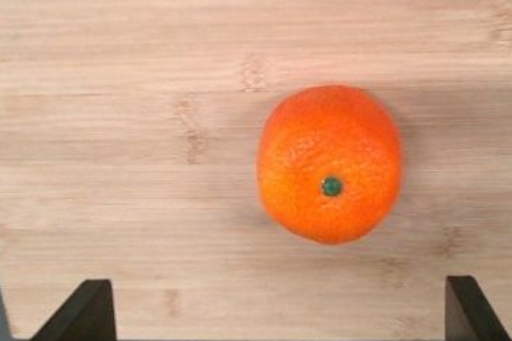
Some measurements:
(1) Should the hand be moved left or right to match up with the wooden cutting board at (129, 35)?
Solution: left
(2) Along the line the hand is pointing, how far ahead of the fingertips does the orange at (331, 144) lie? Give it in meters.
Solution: approx. 0.07 meters
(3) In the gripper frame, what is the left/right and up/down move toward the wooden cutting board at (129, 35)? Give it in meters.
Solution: 0.08 meters left; 0.08 meters up
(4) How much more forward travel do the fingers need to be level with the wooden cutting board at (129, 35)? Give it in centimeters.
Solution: approx. 12 centimeters
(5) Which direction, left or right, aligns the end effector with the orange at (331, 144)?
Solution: right
